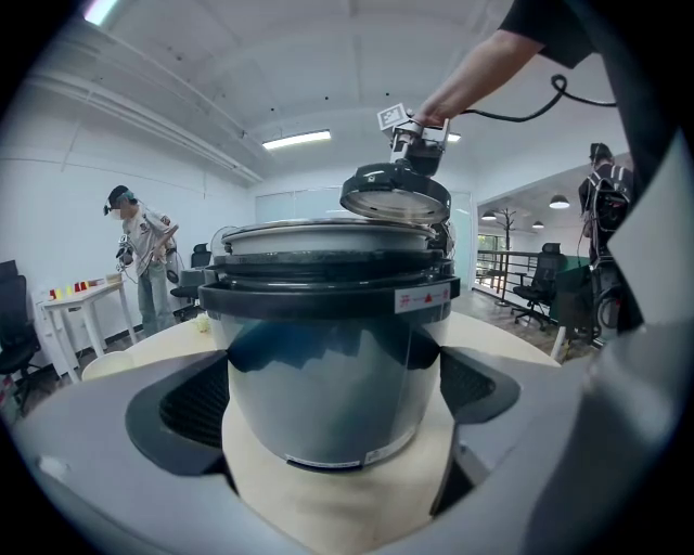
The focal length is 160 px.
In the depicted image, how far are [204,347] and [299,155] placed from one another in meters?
4.616

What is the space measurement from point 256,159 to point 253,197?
103.4cm

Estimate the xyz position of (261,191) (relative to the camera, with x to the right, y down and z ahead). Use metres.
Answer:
(-2.135, -2.230, 3.784)

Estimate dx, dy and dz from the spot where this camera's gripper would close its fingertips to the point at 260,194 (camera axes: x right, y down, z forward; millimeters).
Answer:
(-2172, -2197, 3689)

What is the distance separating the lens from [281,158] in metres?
3.568

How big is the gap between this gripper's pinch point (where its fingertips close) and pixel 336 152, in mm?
4531

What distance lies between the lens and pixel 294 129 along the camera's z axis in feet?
9.113

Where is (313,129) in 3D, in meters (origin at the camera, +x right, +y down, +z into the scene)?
(-0.637, -3.243, 2.875)

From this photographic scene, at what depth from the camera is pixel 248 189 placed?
375.5cm

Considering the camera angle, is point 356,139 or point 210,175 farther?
point 356,139

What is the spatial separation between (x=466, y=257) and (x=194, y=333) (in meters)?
4.920

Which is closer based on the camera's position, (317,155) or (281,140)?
(281,140)

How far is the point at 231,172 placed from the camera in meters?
3.086

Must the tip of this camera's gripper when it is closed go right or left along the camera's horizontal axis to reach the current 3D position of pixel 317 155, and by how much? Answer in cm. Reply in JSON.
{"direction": "left", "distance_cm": 64.1}

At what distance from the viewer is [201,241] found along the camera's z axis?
8.298 feet

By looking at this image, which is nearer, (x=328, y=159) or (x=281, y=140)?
(x=281, y=140)

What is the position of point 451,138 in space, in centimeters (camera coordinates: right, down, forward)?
(190.5, -240.9, 202.8)

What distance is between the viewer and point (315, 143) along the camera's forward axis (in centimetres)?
341.5

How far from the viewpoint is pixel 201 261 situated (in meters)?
2.277

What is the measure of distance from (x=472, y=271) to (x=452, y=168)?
2654 mm

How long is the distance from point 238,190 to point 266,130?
1.573 m

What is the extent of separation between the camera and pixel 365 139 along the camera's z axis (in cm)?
327.6

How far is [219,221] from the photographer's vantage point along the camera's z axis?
2.944 m

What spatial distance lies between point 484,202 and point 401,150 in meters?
4.671
